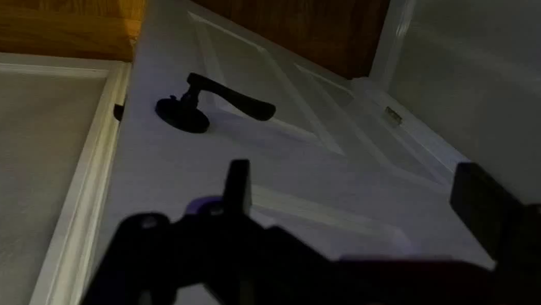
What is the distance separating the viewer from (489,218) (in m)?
0.13

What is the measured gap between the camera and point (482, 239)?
0.14 meters

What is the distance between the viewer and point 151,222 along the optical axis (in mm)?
114

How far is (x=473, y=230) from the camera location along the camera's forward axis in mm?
144

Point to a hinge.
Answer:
(393, 115)
